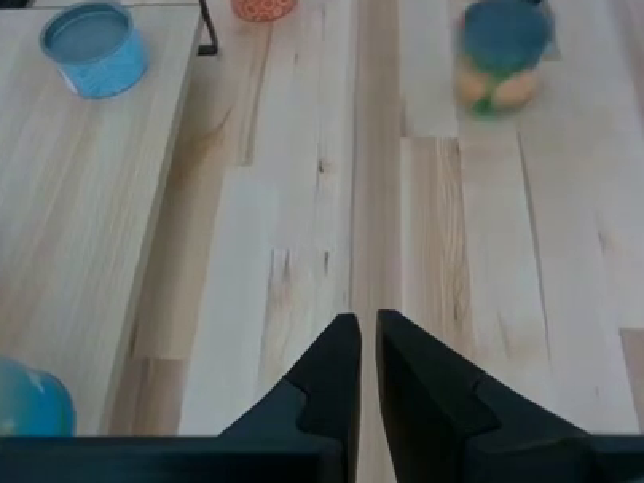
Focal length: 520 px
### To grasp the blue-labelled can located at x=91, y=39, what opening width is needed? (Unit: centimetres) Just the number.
5.7

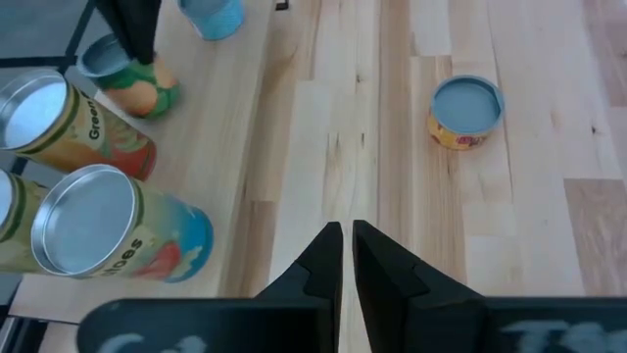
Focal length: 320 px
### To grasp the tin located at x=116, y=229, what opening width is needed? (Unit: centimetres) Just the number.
6.3

